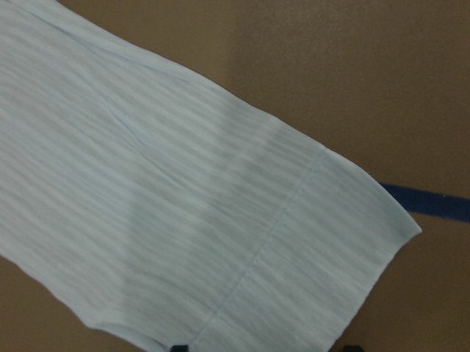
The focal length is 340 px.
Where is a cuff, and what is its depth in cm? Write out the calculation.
Location: (324, 243)
Endpoints: (260, 248), (354, 314)
Apparent size = sqrt((354 - 260)**2 + (314 - 248)**2) = 115 px
Physical size ~ 5.0 cm
Distance = focal length * physical size / apparent size = 340 * 5.0 / 115 = 14.8 cm
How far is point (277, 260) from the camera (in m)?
0.151
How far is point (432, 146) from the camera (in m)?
0.146
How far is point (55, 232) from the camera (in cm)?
15.9
